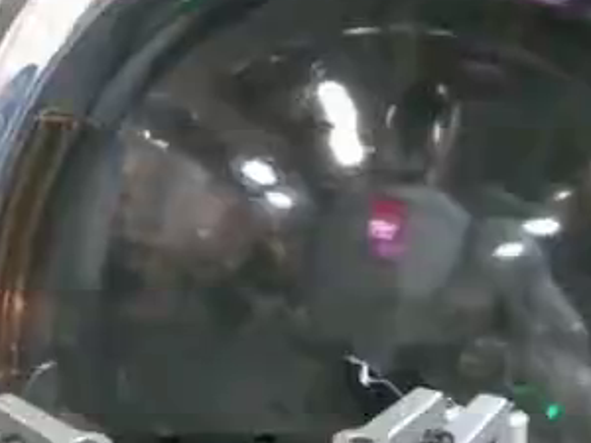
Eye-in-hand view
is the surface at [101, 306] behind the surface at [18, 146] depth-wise yep
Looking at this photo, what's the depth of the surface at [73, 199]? 0.408 meters
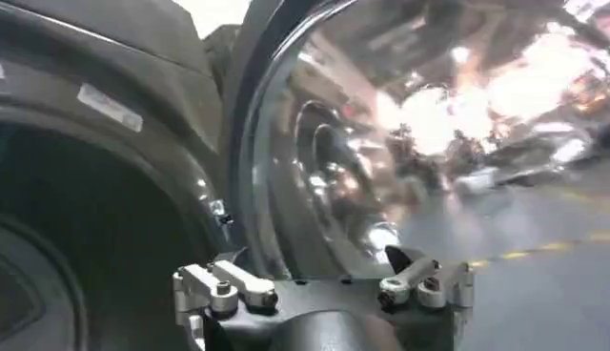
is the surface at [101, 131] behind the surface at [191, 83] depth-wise nope
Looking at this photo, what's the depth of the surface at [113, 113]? 0.379 meters
